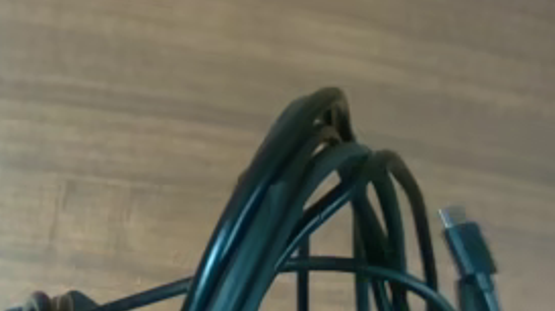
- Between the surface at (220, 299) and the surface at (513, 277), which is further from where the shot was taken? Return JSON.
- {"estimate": "surface at (513, 277)"}
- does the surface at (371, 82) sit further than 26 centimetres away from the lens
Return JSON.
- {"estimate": true}
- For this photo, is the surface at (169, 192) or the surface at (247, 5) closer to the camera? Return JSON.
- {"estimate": "surface at (169, 192)"}
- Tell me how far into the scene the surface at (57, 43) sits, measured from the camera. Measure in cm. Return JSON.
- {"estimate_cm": 39.3}
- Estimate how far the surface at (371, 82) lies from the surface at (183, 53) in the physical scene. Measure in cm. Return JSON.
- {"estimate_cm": 12.4}
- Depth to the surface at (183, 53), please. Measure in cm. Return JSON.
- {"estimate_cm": 41.7}
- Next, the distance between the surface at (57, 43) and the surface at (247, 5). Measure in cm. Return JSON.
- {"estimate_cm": 12.8}
